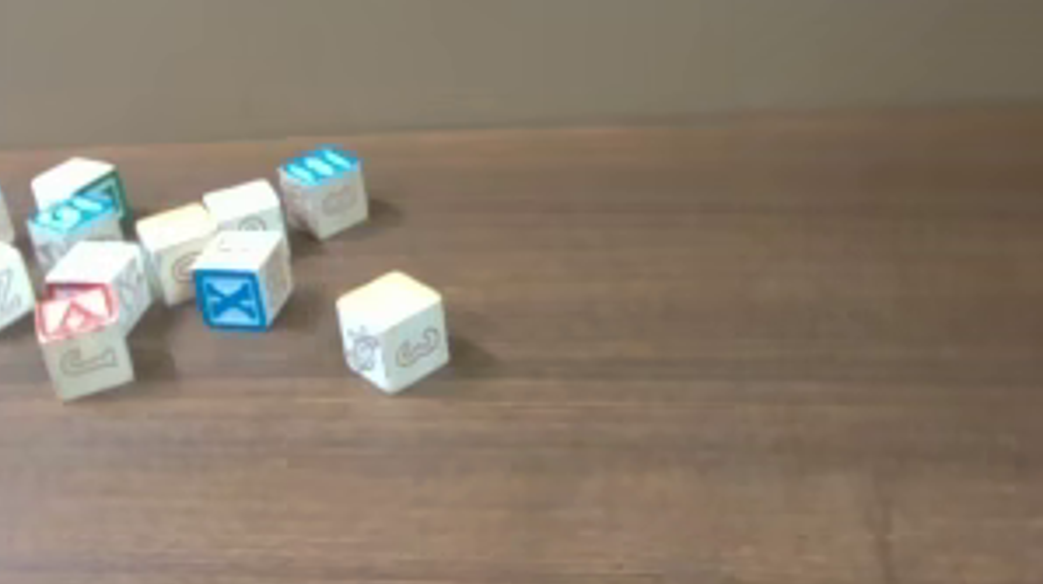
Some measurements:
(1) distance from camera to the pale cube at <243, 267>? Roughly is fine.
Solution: 46 cm
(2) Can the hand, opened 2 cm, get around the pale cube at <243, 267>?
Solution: No
